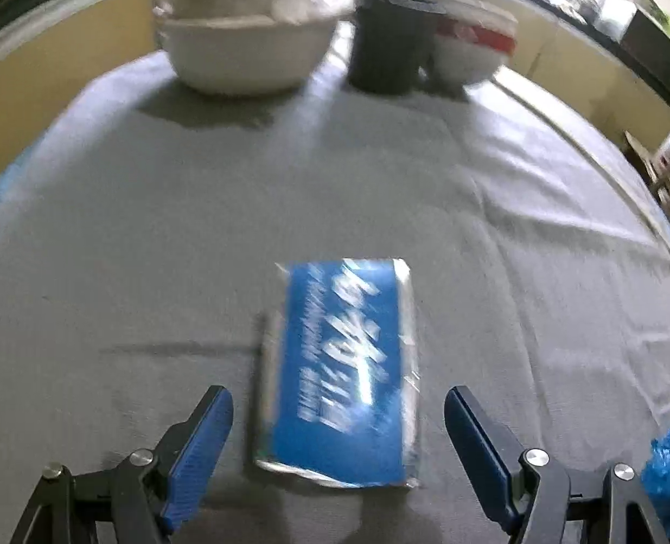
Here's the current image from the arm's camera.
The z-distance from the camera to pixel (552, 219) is 23.4 cm.
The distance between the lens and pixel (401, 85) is 28.4 cm.
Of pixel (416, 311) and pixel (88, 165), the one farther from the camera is pixel (88, 165).
